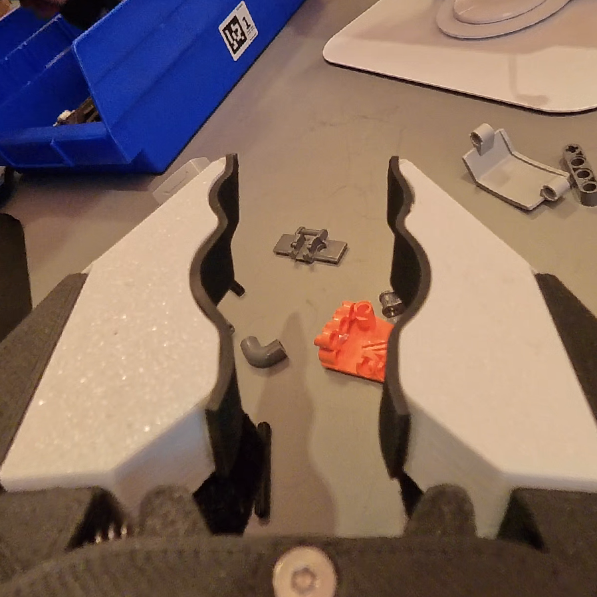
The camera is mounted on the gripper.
1. If I'm looking through this camera, how far away is the surface at (x=153, y=219)?
About 10.5 cm.
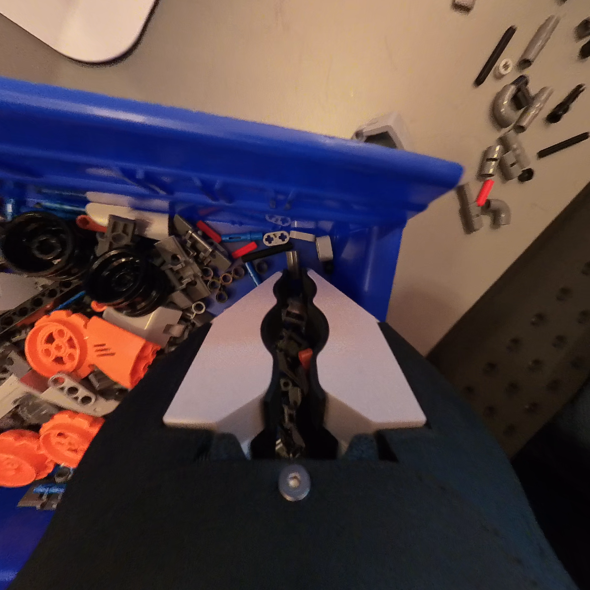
2. If I'm looking through this camera, how far away is the surface at (x=385, y=350)?
About 8.3 cm.
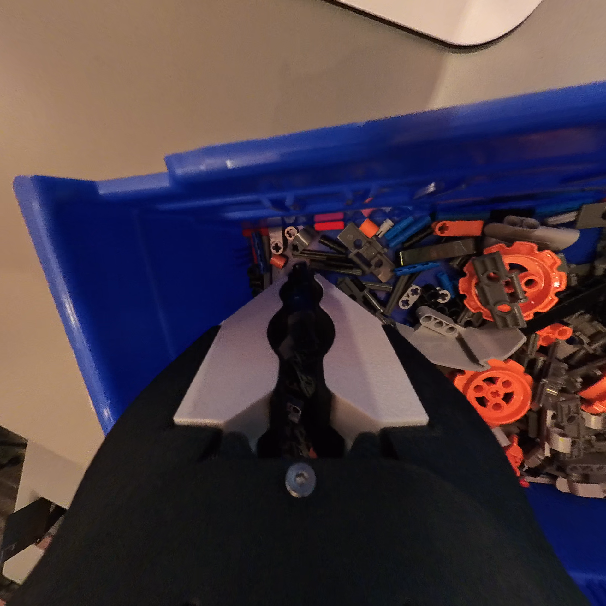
3. If I'm looking through this camera, how far away is the surface at (x=11, y=105)?
About 14.6 cm.
